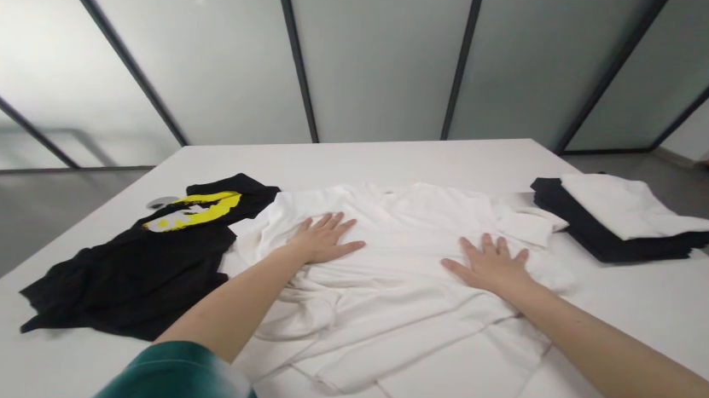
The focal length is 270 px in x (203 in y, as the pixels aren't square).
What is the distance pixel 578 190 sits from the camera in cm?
50.6

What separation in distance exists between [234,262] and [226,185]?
0.338 metres

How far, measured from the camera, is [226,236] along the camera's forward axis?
0.521m

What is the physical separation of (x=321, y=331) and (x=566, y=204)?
544 millimetres

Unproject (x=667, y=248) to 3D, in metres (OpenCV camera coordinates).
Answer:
(0.537, 0.113, 0.416)

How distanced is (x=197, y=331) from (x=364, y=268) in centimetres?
24.1

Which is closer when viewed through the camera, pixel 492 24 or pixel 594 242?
pixel 594 242

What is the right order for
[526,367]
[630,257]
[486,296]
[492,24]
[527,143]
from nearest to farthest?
[526,367] < [486,296] < [630,257] < [527,143] < [492,24]

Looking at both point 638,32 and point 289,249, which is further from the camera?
point 638,32

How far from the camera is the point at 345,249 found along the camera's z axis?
474 millimetres

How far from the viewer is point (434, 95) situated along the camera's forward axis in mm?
1900

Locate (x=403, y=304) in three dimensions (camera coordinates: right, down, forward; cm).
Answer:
(6.9, 19.7, 35.6)

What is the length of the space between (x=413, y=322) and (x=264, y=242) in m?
0.301

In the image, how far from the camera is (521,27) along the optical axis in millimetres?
1593

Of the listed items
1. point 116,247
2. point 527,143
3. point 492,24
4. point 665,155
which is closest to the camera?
point 116,247

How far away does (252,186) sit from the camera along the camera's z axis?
0.703 metres

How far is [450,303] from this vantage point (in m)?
0.354

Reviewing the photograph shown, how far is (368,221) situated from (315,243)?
0.138 meters

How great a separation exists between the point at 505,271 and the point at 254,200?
0.552m

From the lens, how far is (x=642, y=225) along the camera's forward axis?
41.5 cm

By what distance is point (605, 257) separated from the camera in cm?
42.1

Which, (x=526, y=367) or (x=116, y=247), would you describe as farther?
(x=116, y=247)

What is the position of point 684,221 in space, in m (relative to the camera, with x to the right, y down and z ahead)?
(0.552, 0.051, 0.409)
